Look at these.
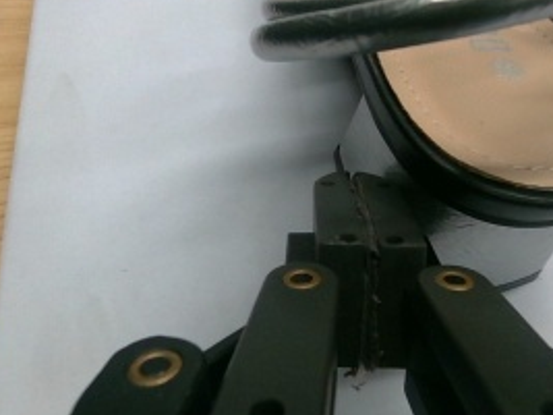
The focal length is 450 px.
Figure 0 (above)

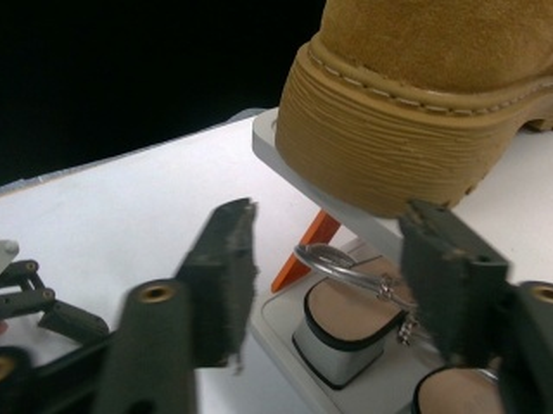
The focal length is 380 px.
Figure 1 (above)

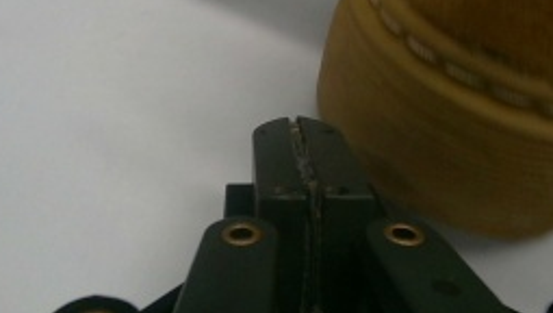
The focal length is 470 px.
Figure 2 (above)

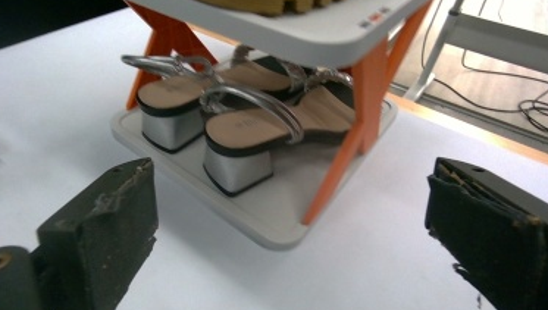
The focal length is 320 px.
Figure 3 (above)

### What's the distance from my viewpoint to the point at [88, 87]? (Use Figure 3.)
Around 15.5 inches.

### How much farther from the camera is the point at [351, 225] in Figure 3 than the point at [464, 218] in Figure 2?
6.4 inches.

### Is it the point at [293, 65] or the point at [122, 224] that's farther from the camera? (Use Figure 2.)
The point at [293, 65].

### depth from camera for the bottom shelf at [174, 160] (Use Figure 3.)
Around 12.0 inches.

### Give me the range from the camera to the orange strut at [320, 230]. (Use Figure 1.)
Around 11.4 inches.

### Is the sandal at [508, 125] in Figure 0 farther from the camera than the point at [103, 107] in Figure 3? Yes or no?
No.

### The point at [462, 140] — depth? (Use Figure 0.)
Around 3.1 inches.

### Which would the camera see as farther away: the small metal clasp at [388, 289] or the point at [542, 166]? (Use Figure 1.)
The small metal clasp at [388, 289].

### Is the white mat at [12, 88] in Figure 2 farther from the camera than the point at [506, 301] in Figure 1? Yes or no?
Yes.

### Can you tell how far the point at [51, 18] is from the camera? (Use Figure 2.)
Around 6.8 inches.

